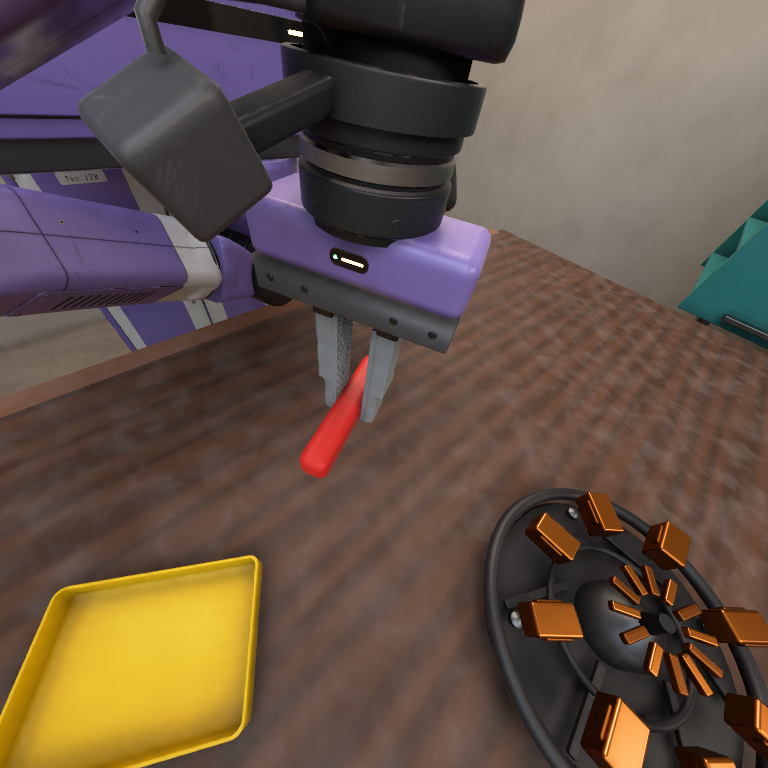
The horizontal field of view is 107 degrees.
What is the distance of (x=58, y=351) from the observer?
1.351 metres

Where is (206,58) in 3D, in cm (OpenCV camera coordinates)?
(-15.4, -28.3, 24.7)

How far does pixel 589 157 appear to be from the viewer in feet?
4.698

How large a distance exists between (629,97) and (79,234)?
80.06 inches

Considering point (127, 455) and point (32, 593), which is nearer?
point (32, 593)

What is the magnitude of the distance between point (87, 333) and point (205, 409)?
1.614 metres

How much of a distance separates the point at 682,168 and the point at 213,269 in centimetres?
193.2

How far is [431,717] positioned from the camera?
0.883ft

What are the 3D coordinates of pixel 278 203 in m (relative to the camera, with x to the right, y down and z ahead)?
(-0.046, -0.078, 0.123)

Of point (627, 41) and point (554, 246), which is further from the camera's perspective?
point (554, 246)

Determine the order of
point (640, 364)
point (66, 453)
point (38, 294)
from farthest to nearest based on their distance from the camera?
point (640, 364)
point (66, 453)
point (38, 294)

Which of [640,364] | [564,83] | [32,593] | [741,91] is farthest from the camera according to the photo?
[564,83]

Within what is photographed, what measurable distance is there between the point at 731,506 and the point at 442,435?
1.577 feet

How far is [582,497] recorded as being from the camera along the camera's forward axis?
350 mm

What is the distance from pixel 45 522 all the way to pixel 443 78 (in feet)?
1.744

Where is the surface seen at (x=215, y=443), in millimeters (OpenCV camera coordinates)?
(-243, 86, 410)

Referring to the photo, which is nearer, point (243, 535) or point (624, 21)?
point (243, 535)

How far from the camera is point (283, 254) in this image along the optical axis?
0.137m

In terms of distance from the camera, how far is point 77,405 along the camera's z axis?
16.46 inches

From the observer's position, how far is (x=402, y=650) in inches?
11.67

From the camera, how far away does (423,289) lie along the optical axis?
12.3 cm

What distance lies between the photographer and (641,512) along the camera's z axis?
1.419 feet

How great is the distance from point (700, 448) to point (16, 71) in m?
0.864
